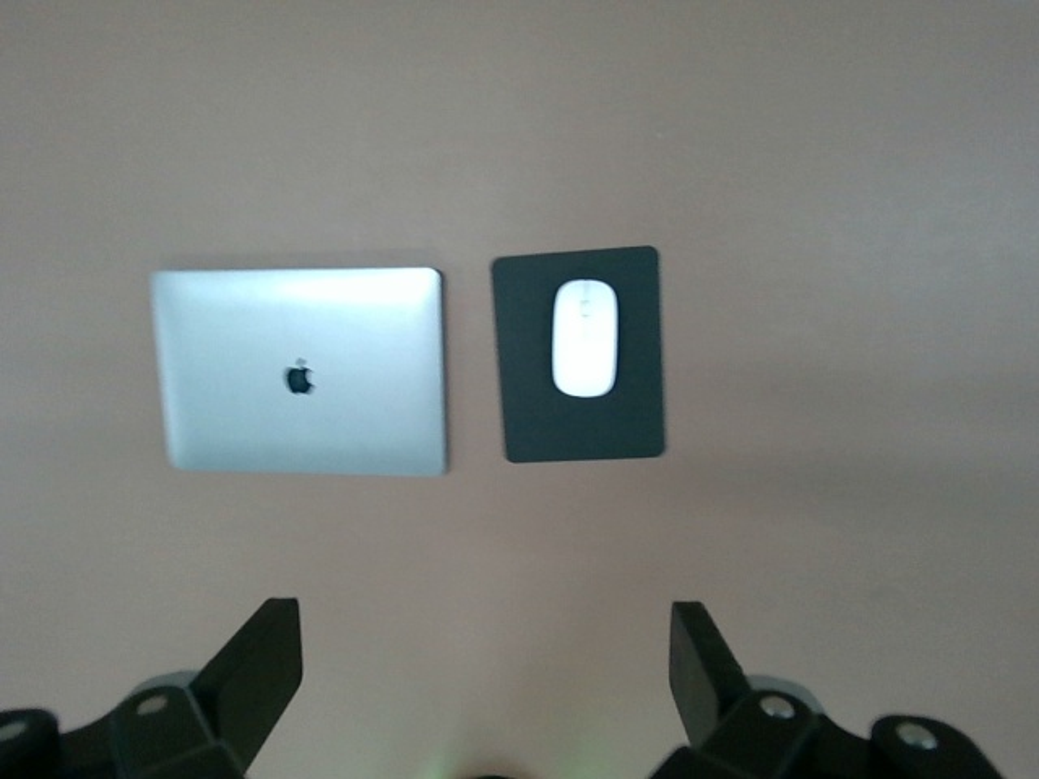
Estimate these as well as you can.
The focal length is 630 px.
<question>Please provide the camera-relative position of the white mouse as an (x, y, z) triple in inches, using the convention x right, y down, z forward.</question>
<answer>(2.3, -3.6, 23.8)</answer>
<question>how far is the Apple logo from the camera along each axis (x right, y down, z forward)? give three numbers in inches.</question>
<answer>(-9.2, -0.8, 25.4)</answer>
